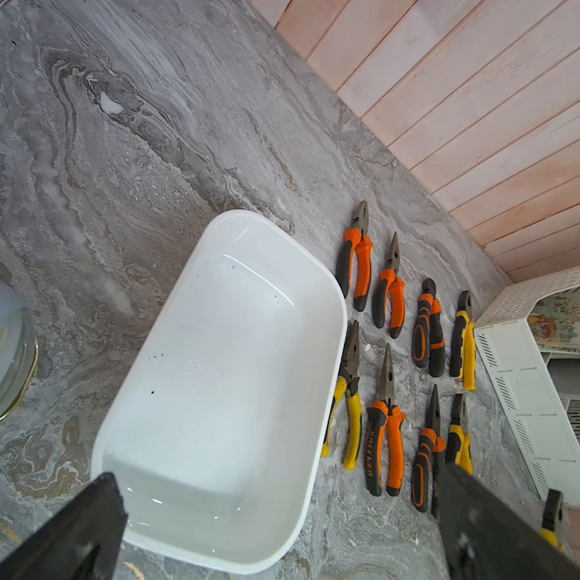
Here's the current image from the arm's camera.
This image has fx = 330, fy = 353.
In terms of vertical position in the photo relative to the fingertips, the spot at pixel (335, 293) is further up.
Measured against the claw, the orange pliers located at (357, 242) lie right.
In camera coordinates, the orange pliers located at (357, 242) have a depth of 0.440 m.
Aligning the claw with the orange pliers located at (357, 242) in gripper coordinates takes 0.105 m right and 0.050 m down.
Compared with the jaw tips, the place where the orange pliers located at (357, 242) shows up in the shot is higher.
